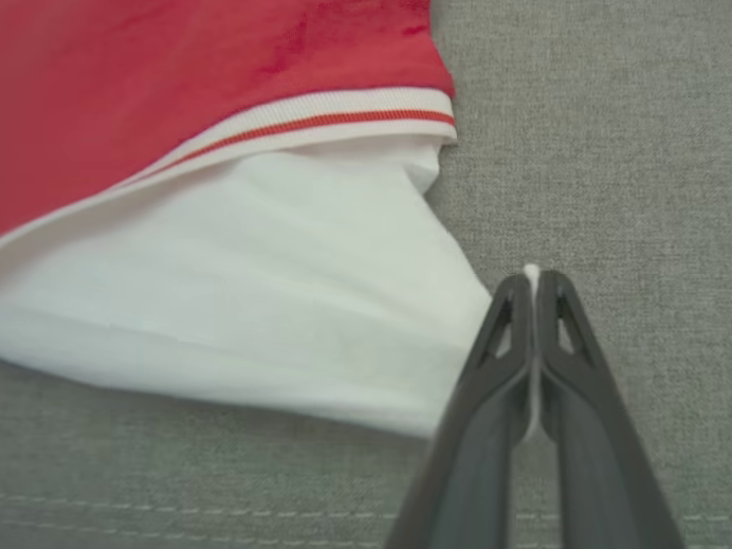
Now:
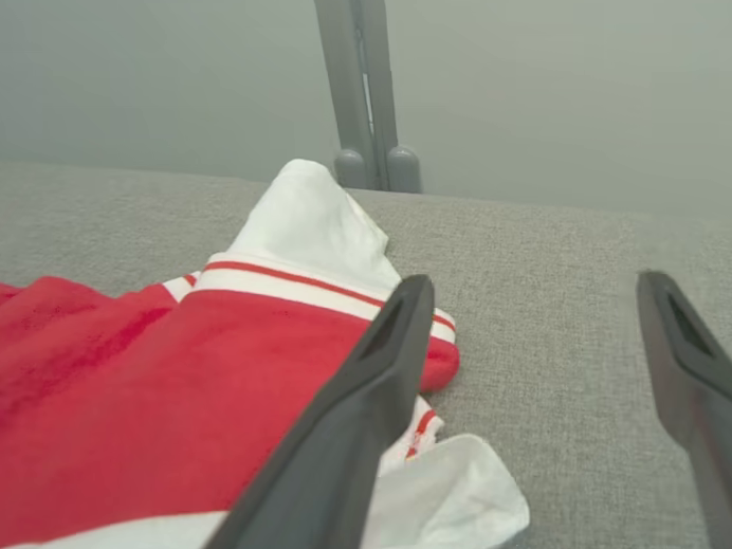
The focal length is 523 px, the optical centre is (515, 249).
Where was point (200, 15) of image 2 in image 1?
out of view
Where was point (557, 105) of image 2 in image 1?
out of view
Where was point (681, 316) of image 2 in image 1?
on the gripper
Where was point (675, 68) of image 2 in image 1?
out of view
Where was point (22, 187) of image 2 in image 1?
out of view
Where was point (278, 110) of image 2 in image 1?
out of view
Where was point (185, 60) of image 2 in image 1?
out of view
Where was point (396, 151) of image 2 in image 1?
out of view
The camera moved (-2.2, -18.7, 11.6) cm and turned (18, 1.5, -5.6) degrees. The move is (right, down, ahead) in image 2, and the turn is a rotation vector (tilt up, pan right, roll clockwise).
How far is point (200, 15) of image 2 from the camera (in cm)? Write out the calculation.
In image 1: out of view, so can't triangulate
Depth ≈ 57.2 cm
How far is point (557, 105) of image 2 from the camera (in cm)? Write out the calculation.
In image 1: out of view, so can't triangulate
Depth ≈ 60.8 cm
